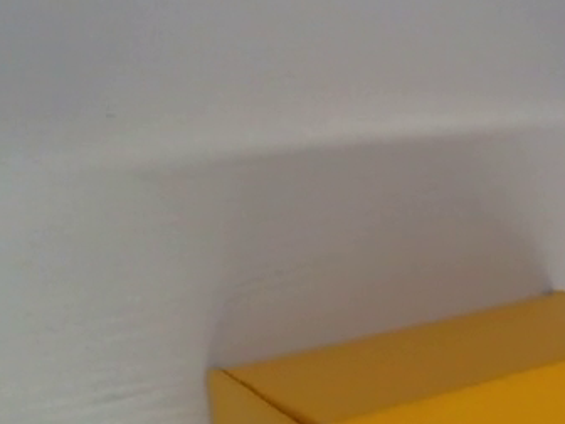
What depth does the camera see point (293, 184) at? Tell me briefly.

The camera depth at point (293, 184) is 24.1 centimeters.

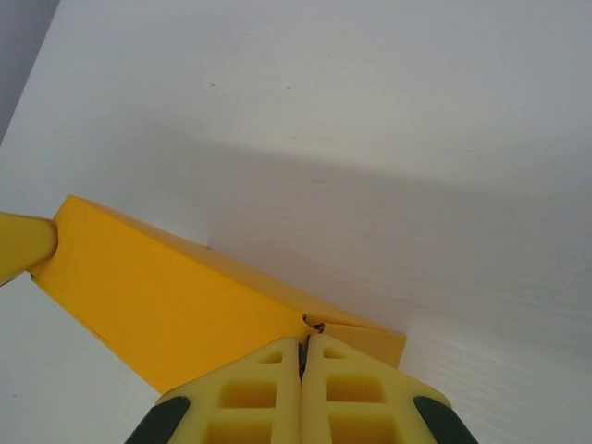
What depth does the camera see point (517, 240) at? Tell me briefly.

The camera depth at point (517, 240) is 15.9 centimeters.

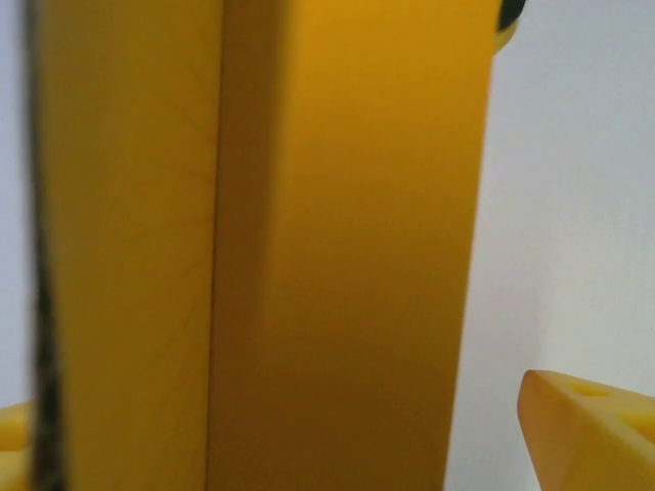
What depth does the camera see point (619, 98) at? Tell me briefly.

The camera depth at point (619, 98) is 20.3 centimeters.

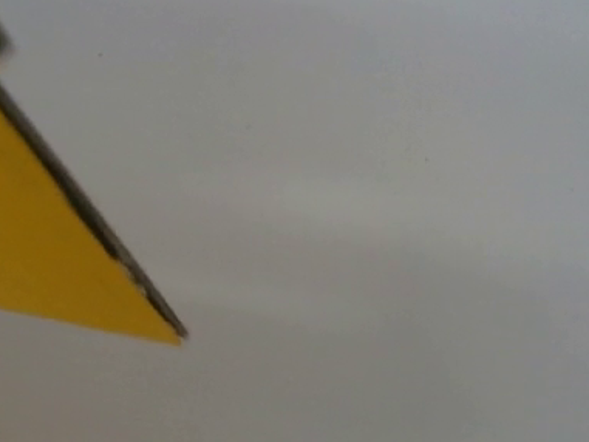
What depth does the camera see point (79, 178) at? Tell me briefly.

The camera depth at point (79, 178) is 24.4 centimeters.

